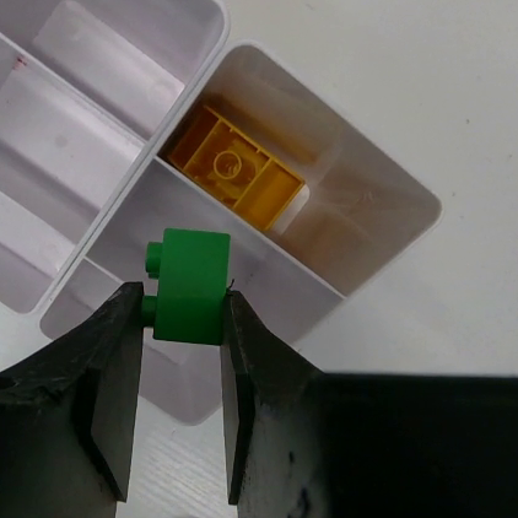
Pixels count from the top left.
- Report the longest visible dimension of the green brick at 192,284. Use inches.
- 1.4 inches
- I'd like to know the width of the green brick at 192,284. Use inches.
- 0.8 inches
- For the yellow brick at 238,172 and the white tray at 220,14, which is farther from the camera?
- The yellow brick
- For this image, determine the depth of the green brick at 192,284. Use inches.
- 5.9 inches
